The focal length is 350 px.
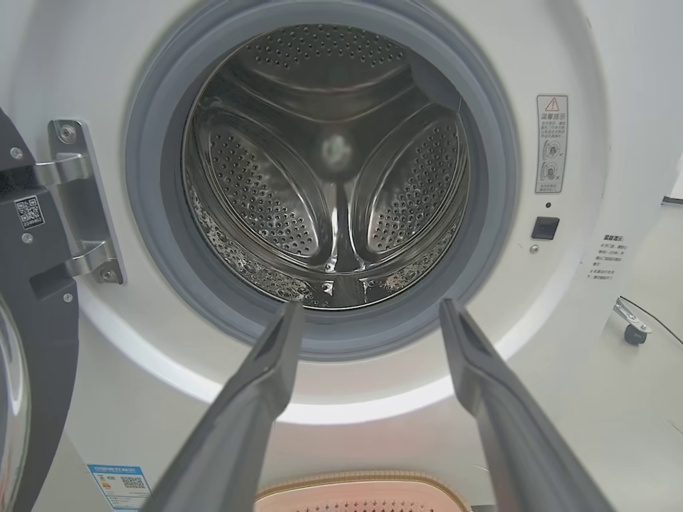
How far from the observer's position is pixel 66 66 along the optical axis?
0.771 feet

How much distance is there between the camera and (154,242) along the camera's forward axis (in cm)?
30.1

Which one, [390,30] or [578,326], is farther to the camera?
[578,326]

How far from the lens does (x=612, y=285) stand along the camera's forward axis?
305 mm

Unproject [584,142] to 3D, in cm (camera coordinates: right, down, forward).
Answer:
(18.4, -8.6, 24.6)

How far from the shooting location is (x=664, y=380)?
0.743 meters

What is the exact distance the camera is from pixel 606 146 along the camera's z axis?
248 millimetres

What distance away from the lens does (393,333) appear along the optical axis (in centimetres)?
35.1

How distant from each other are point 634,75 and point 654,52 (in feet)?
0.059

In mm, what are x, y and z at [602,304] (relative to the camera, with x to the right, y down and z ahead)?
(251, 47, 315)

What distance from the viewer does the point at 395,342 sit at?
1.169 ft

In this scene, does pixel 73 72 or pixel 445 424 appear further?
pixel 445 424

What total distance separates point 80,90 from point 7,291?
14.4 centimetres

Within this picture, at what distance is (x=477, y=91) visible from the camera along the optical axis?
23.6 cm

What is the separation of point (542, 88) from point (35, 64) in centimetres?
34.3

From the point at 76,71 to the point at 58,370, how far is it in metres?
0.219

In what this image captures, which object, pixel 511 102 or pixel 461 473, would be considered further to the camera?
pixel 461 473
